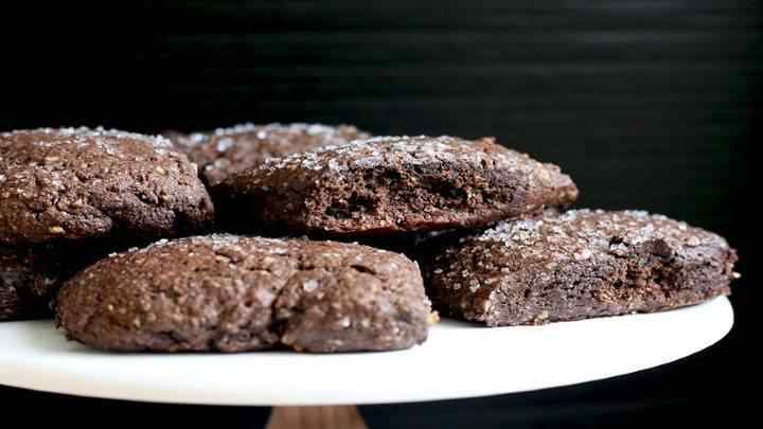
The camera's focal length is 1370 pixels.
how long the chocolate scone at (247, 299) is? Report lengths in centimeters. ~8.5 centimeters
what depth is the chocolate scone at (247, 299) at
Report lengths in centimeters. ~31.7 centimeters
